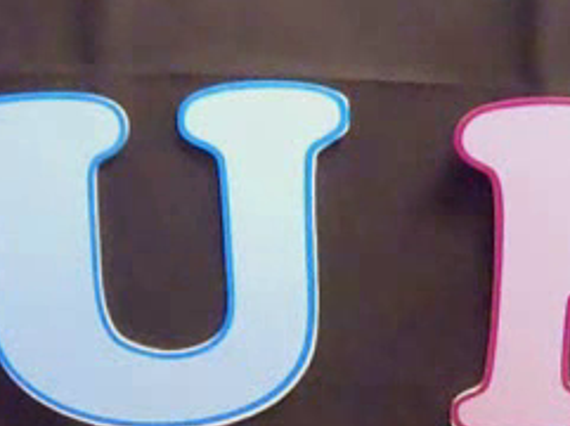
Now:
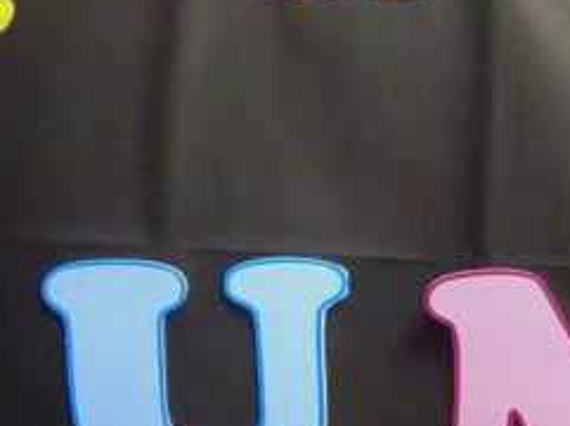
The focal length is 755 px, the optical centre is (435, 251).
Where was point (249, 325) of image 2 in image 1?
[212, 174]
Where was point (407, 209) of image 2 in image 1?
[432, 19]
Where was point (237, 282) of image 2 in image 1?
[196, 116]
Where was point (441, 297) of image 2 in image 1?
[477, 134]
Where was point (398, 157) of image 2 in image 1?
out of view
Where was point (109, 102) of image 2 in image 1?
out of view
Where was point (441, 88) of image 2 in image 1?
out of view
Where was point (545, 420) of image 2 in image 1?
out of view
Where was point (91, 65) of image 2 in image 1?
out of view
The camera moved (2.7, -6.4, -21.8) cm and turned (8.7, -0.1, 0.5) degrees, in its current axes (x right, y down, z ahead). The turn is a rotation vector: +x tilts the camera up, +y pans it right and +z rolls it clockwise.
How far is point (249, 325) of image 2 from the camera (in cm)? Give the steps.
Same point in image 1: (212, 174)
Lens distortion: too large to triangulate
Depth: about 77.9 cm
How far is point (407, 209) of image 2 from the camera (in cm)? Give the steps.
Same point in image 1: (432, 19)
Lens distortion: too large to triangulate
Depth: about 81.0 cm
